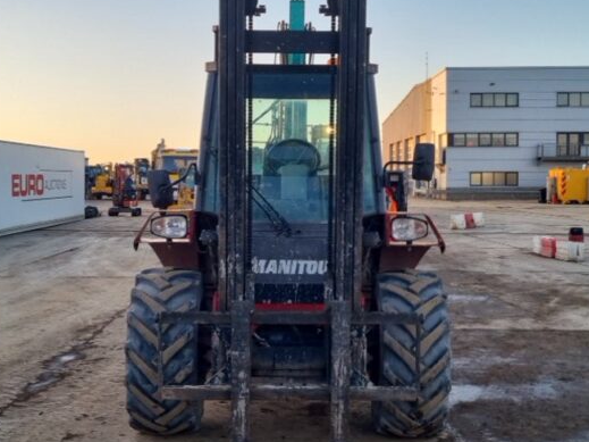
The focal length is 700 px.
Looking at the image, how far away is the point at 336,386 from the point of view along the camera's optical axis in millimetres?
4061

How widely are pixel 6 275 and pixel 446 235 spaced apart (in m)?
14.7

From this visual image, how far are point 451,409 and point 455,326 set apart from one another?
3.67 metres

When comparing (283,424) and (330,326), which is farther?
(283,424)

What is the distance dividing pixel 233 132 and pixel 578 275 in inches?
454

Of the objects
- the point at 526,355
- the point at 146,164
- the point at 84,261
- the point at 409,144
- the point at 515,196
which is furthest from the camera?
the point at 409,144

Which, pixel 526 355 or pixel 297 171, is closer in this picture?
pixel 297 171

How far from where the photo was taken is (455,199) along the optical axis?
5466 centimetres

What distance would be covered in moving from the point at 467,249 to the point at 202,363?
15296mm

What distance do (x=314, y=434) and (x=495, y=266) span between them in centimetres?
1134

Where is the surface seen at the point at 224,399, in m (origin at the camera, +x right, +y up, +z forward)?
(-0.41, -1.04, 4.10)

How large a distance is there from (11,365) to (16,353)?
0.50 metres

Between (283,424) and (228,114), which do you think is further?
(283,424)

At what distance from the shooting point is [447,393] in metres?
4.77

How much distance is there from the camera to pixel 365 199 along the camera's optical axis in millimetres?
5166

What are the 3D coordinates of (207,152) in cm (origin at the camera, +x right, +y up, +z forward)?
(-66, 51, 529)

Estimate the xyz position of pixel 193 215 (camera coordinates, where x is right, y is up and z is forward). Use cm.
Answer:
(-72, 4, 500)

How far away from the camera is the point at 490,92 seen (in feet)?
178

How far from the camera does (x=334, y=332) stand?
4088 mm

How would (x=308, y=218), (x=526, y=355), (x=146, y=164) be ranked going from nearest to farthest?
(x=308, y=218), (x=526, y=355), (x=146, y=164)

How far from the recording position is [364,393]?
4128 millimetres

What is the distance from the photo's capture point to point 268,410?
18.4 ft

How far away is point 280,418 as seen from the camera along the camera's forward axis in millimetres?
5411
